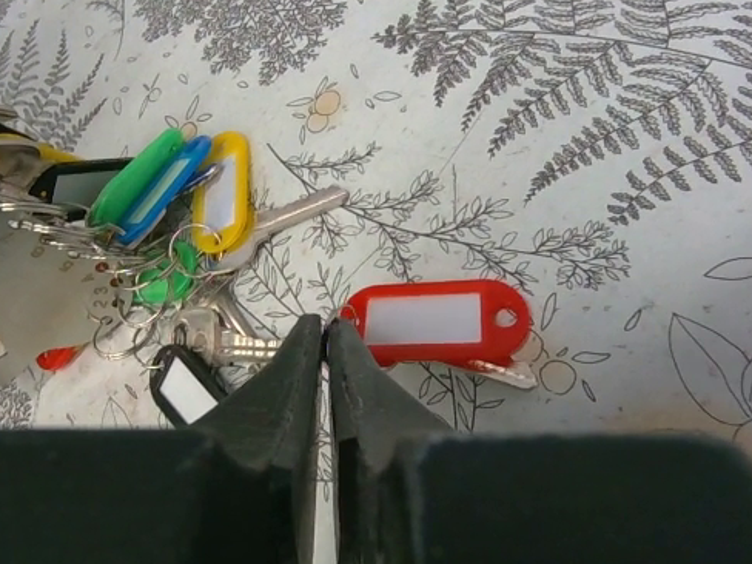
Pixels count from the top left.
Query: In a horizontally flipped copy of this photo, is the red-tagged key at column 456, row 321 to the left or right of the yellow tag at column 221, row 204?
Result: left
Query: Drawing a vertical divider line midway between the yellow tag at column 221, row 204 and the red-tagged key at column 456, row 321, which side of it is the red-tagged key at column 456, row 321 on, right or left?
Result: right
